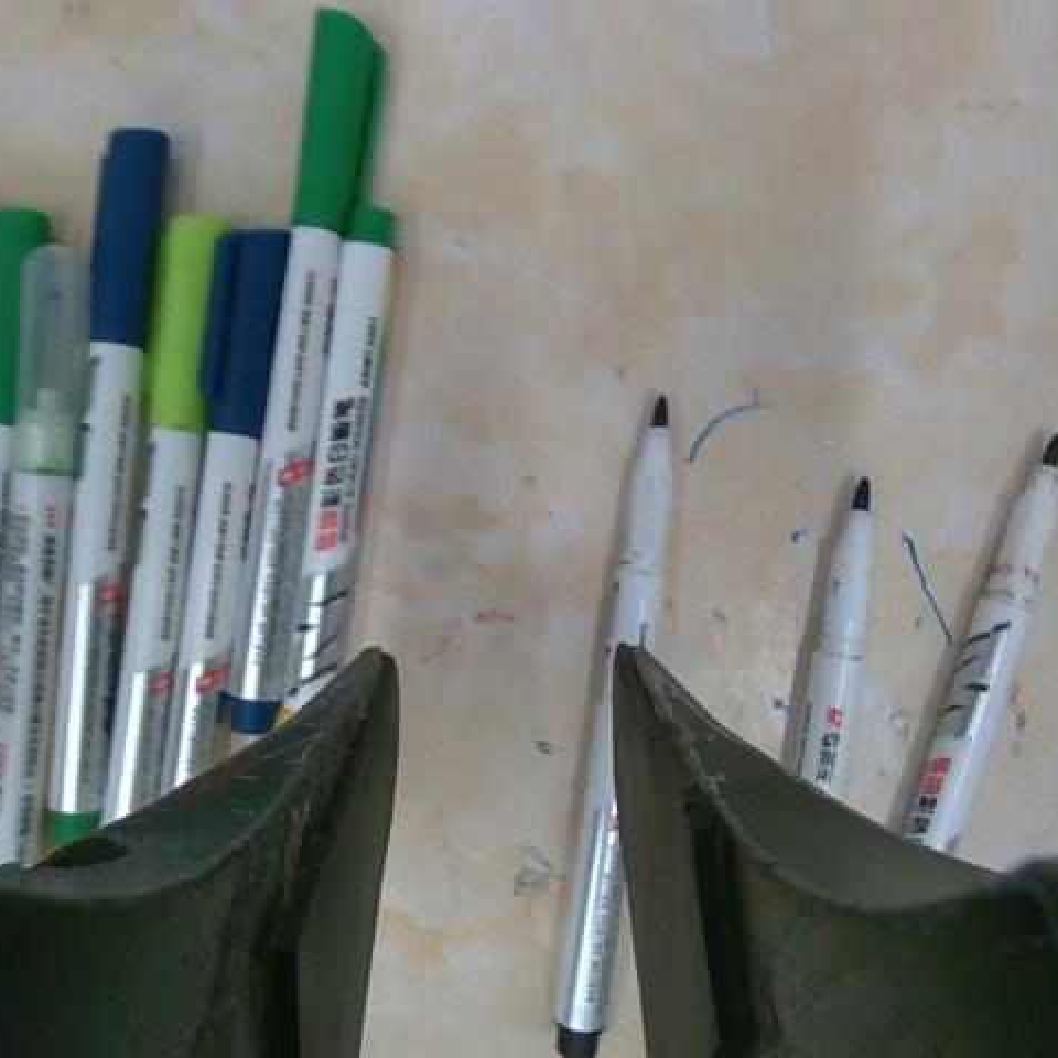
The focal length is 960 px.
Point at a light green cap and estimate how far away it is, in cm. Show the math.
Position in the image: (184, 274)
Endpoints: (171, 426), (197, 214)
Span in pixels = √((197 - 171)² + (426 - 214)²) = 214 px
Actual span ≈ 4.1 cm
Depth = focal length · actual span / span in pixels = 960 · 4.1 / 214 = 18.4 cm
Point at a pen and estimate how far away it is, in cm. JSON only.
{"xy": [1001, 616], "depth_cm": 19.0}
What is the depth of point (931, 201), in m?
0.195
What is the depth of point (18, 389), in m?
0.182
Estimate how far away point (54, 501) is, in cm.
18.3
